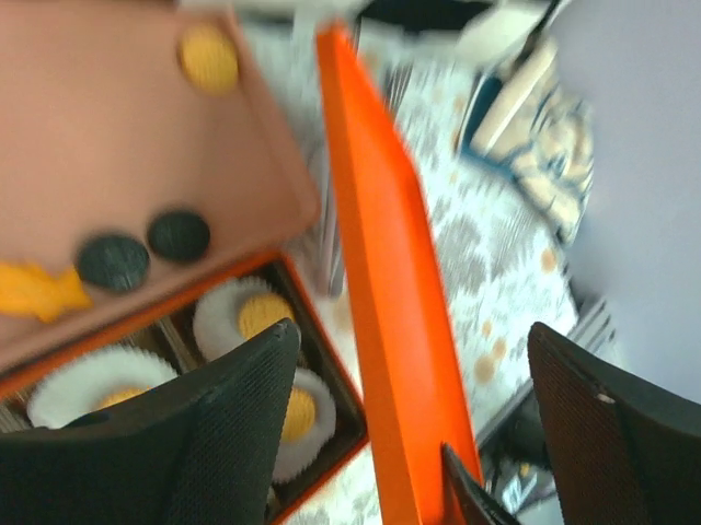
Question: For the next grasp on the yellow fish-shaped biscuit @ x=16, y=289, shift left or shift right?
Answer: left

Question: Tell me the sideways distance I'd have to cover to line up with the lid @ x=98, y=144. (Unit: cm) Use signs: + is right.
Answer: -24.0

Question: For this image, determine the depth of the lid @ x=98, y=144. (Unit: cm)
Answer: 35.0

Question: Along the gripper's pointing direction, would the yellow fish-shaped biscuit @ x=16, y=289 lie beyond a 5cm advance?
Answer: yep

